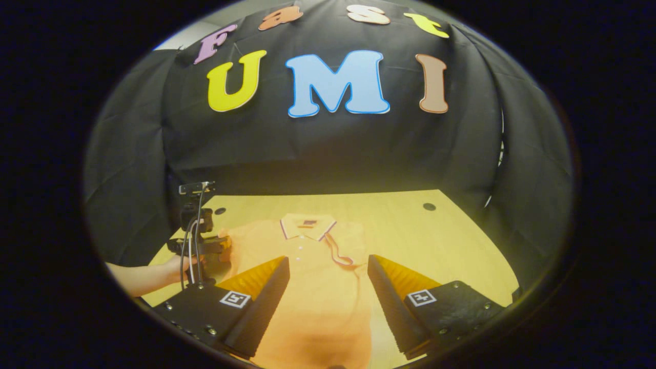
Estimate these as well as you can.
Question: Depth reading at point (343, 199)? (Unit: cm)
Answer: 62.5 centimeters, roughly.

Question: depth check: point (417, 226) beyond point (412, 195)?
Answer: No.

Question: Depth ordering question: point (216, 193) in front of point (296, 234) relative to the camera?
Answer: No.

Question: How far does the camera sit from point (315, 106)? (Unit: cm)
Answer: Roughly 49.7 centimeters.

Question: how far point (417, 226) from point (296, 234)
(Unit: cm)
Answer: Roughly 36.4 centimeters in a straight line.

